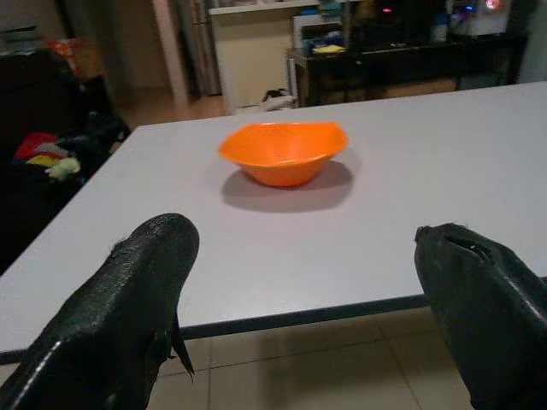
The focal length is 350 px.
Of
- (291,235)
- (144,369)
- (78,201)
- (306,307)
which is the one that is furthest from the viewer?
(78,201)

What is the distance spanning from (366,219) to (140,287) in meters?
0.355

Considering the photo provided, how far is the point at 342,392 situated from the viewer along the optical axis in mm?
840

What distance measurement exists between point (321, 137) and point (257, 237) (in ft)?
0.669

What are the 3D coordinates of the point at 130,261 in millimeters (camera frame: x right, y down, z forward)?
(-30, 11, 70)

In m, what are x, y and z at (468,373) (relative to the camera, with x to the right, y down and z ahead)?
(0.042, 0.037, 0.076)

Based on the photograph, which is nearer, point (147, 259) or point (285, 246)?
point (147, 259)

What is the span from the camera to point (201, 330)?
28.4 cm

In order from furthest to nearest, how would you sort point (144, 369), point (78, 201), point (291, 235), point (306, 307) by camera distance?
point (78, 201)
point (291, 235)
point (306, 307)
point (144, 369)

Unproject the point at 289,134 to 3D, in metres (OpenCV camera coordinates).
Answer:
(0.018, -0.109, 0.524)

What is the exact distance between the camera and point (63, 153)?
5.043ft

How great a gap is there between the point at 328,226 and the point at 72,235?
0.311 m

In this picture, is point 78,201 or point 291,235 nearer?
point 291,235

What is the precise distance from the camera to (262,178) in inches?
18.32

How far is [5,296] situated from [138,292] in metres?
0.363

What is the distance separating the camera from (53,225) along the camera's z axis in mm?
450

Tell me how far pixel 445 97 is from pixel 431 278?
0.933 meters

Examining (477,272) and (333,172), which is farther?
(333,172)

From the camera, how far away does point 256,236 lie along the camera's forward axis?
386 mm

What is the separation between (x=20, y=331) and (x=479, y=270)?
13.90 inches

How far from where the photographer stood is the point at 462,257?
0.257 feet

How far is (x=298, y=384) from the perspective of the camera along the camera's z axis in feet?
2.830

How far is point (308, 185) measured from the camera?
18.87 inches
